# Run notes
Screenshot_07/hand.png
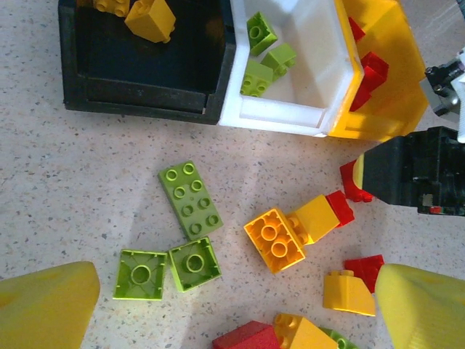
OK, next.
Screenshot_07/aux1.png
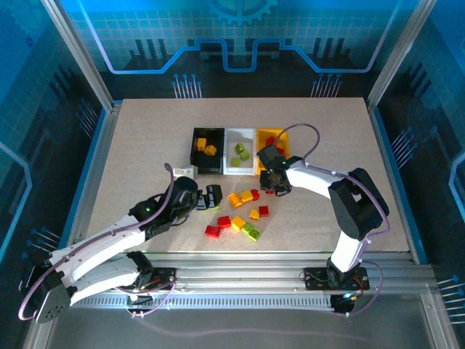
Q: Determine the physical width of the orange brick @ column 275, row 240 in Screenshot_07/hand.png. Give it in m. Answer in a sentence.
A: The width across the orange brick @ column 275, row 240 in Screenshot_07/hand.png works out to 0.035 metres.
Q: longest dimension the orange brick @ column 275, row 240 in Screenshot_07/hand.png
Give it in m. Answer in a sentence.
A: The length of the orange brick @ column 275, row 240 in Screenshot_07/hand.png is about 0.049 metres.
